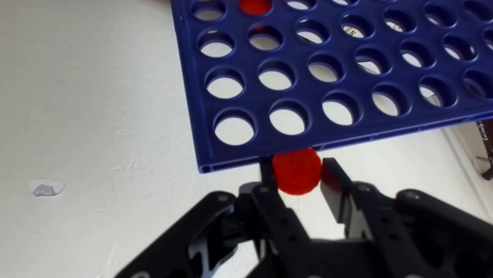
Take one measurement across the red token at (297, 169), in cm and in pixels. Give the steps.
Actual size ≈ 2.6 cm
Edges: (294, 151), (303, 194)
Size in the image = √((303 - 294)² + (194 - 151)²) = 44 px
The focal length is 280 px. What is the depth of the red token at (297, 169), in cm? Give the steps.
Depth = focal length × actual size / size in the image = 280 × 2.6 / 44 = 16.5 cm
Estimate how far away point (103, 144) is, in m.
0.247
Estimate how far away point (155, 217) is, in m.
0.250
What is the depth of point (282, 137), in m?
0.170
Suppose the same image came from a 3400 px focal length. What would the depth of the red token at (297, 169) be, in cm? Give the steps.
Depth = focal length × actual size / size in the image = 3400 × 2.6 / 44 = 200.9 cm
